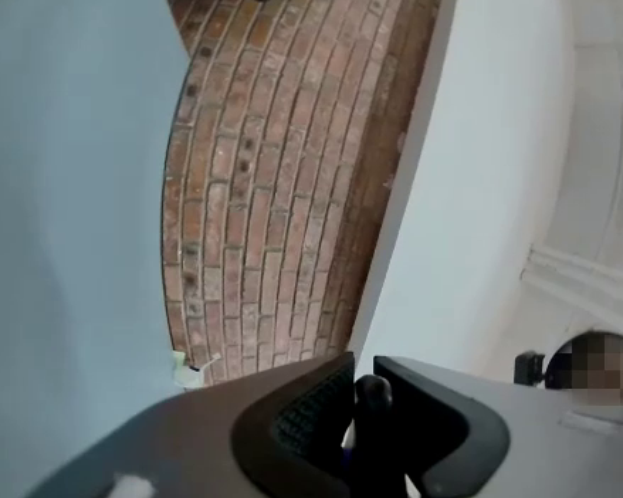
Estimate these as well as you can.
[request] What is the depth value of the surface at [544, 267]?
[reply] 100.1 cm
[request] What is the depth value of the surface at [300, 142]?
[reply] 59.7 cm
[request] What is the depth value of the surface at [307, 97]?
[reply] 55.4 cm
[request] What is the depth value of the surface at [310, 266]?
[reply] 74.1 cm
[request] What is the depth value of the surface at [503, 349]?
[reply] 131.5 cm
